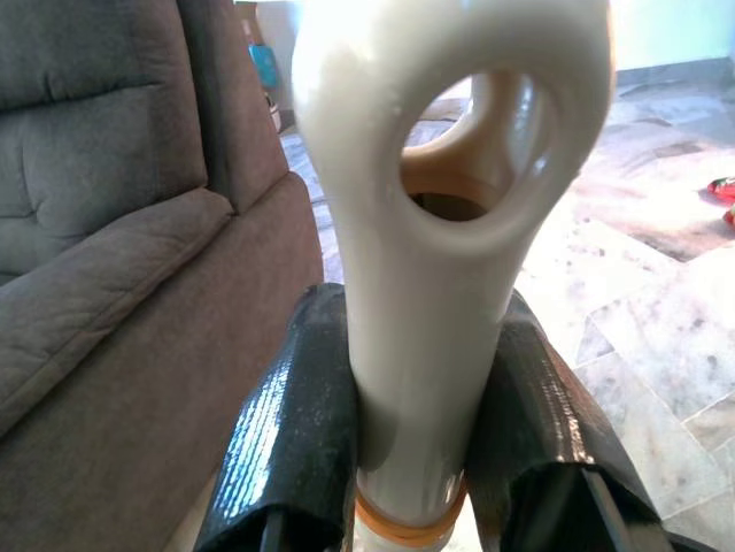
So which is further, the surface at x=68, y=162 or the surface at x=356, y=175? surface at x=68, y=162
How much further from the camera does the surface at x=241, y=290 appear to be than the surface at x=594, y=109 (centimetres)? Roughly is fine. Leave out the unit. 80
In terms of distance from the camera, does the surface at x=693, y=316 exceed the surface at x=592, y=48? yes
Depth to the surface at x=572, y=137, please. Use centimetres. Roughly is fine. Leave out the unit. 7
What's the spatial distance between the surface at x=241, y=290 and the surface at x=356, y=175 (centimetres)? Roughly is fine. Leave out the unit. 84
